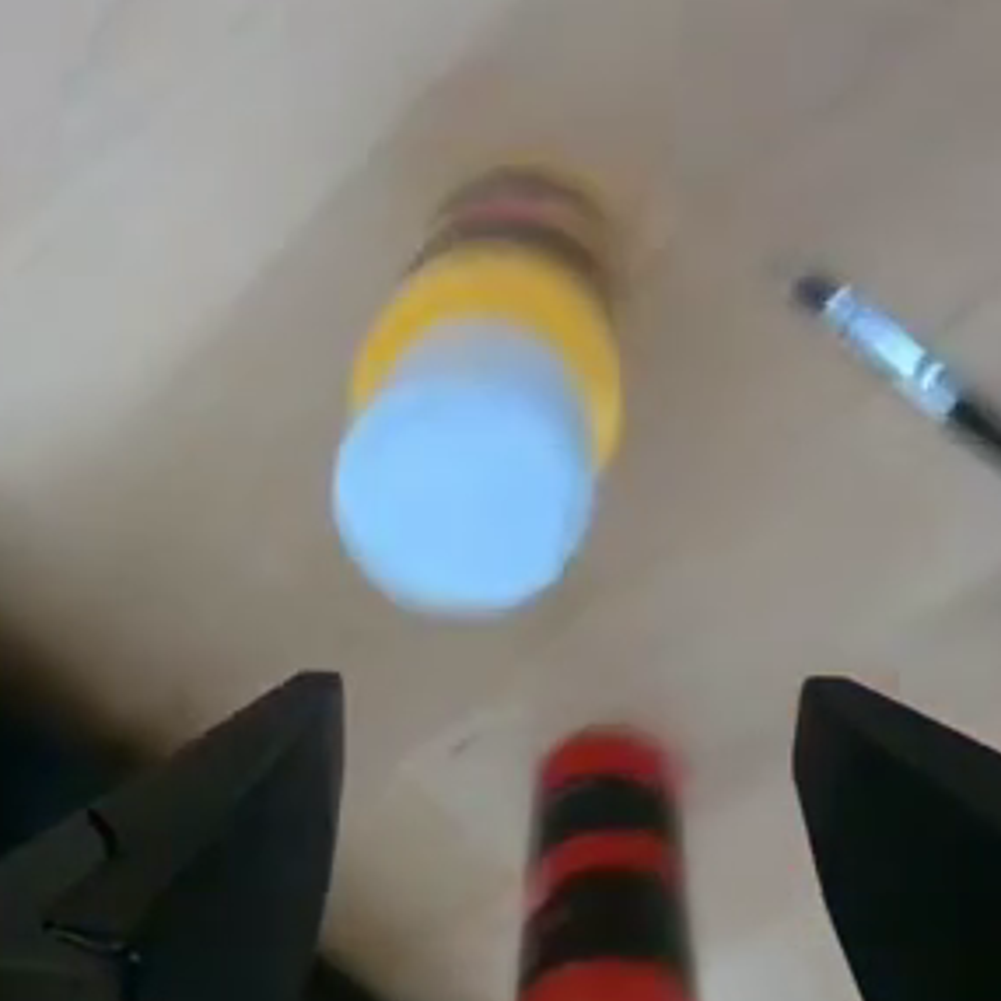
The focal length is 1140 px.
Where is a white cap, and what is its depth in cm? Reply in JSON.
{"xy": [463, 463], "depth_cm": 11.6}
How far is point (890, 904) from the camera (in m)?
0.087
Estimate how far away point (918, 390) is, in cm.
20.5
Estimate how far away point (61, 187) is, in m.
0.206
